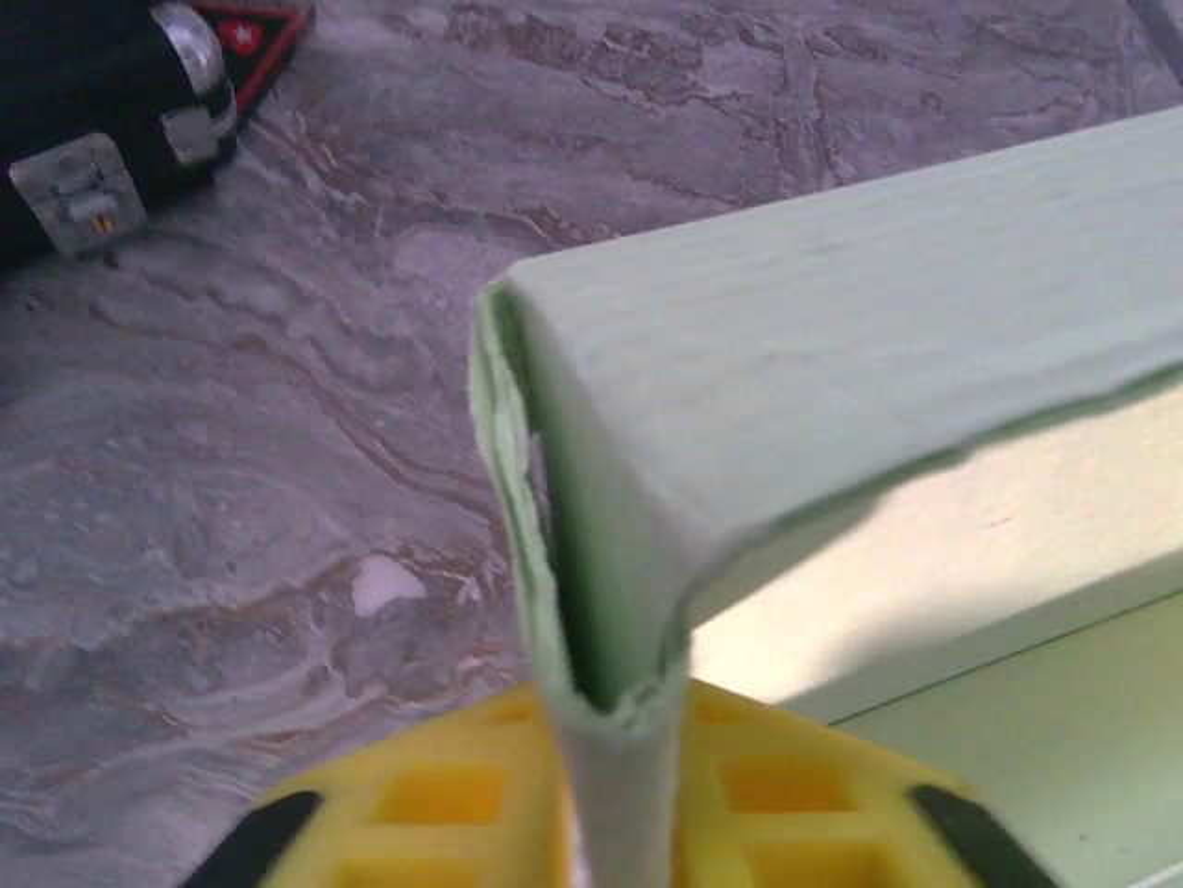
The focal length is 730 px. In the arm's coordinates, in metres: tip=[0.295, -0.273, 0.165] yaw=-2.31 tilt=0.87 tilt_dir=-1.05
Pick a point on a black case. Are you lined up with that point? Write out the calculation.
Black case: at (108, 128)
Where the gripper would land if lowered straight down: (453, 721)
Error right in the image: about -0.111 m
Error up in the image: about 0.149 m
Image right, in the arm's axes = (cos(yaw), sin(yaw)) = (cos(-2.31), sin(-2.31)) = (-0.674, -0.739)
Image up, in the arm's axes = (-sin(yaw), cos(yaw)) = (0.739, -0.674)
Move = error right * image right + error up * image up = -0.111 * (-0.674, -0.739) + 0.149 * (0.739, -0.674) = (0.185, -0.018) m
Goal = tip + move = (0.295, -0.273) + (0.185, -0.018) = (0.480, -0.291) m
Distance to move = sqrt(0.185^2 + (-0.018)^2) = 0.186 m
Lined up (within 0.02 m)? 0.186 >= 0.02, so no
